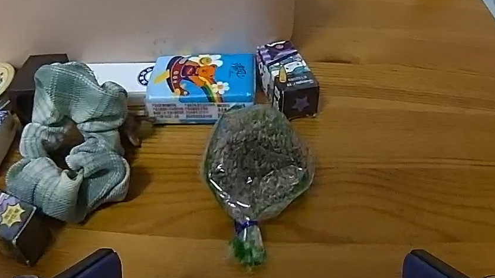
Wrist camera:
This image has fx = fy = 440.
The blue tissue pack is where the small purple box at (288, 78) has to end up. Which way does it move, left or right?
left

Does the small purple box at (288, 78) have a width below 20 mm?
no

